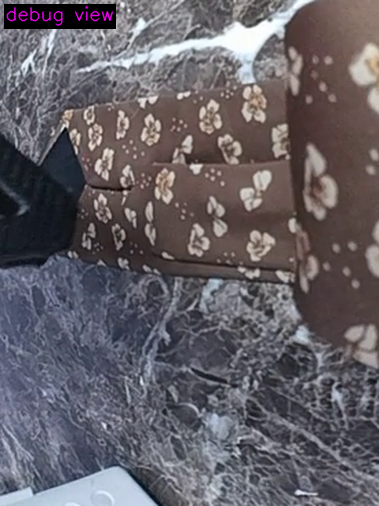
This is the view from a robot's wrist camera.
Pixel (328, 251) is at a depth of 6.0 cm.
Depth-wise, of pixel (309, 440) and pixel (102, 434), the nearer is pixel (309, 440).
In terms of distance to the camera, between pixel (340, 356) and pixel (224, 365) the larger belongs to pixel (224, 365).
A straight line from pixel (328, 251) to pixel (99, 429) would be 19.4 cm long.
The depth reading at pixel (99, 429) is 22.1 cm.
